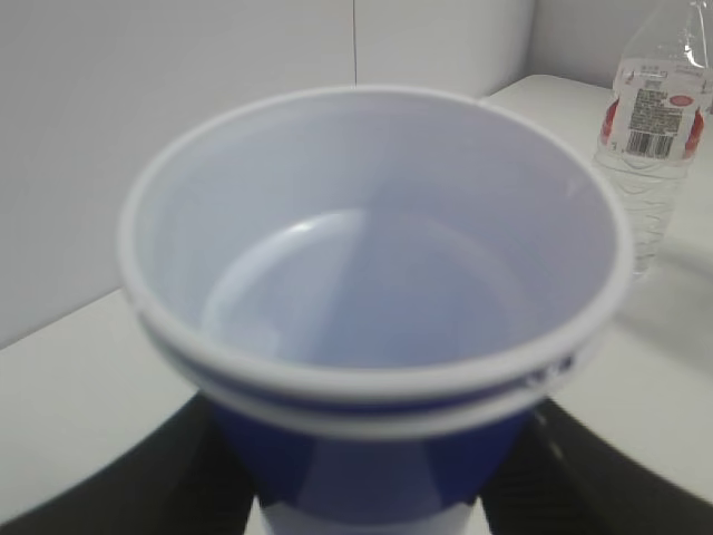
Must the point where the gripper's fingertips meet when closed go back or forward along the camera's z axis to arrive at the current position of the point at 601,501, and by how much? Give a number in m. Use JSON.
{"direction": "back", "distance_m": 0.053}

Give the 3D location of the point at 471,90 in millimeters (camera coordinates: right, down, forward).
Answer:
(146, -201, 697)

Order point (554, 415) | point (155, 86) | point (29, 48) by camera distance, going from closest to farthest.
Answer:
point (554, 415), point (29, 48), point (155, 86)

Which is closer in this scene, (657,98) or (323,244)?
(323,244)

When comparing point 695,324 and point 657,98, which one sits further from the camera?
point 695,324

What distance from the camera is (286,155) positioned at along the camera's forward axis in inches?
4.37

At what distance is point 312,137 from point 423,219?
30 mm

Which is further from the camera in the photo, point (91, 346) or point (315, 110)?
point (91, 346)

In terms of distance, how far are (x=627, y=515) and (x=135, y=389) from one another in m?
0.335

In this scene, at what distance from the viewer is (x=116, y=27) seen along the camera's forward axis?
341mm

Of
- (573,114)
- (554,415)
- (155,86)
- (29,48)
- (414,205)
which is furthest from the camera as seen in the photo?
(573,114)

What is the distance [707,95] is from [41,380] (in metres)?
0.403

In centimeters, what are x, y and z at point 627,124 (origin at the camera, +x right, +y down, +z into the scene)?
(13.2, -6.1, 26.9)

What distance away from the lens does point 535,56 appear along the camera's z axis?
78.4cm

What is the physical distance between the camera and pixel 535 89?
74.4 cm

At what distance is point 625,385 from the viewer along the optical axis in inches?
13.48

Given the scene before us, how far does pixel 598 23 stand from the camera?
27.88 inches

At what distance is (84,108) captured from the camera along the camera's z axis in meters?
0.347

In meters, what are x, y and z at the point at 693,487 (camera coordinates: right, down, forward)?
(0.175, 0.124, 0.287)

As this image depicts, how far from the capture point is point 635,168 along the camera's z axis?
0.282m

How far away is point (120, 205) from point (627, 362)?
36.0 cm

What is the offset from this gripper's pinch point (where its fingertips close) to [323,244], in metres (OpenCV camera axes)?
(-0.010, -0.036, 0.002)

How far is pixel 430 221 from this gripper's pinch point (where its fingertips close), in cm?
4.4

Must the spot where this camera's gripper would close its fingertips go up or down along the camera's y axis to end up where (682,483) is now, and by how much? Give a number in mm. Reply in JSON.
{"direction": "down", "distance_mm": 87}

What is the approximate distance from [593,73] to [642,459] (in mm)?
588

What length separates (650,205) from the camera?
0.296 metres

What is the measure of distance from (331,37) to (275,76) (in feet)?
0.224
